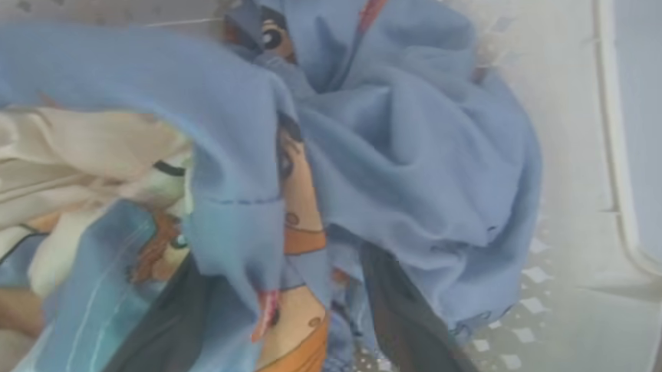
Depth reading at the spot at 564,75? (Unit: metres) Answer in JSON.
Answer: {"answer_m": 0.145}
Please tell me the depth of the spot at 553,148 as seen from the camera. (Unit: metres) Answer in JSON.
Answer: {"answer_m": 0.151}
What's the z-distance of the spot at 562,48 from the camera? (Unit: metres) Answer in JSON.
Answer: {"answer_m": 0.143}
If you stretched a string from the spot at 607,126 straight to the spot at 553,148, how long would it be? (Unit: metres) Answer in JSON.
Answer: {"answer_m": 0.018}
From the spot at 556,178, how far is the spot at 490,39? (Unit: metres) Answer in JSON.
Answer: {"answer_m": 0.060}
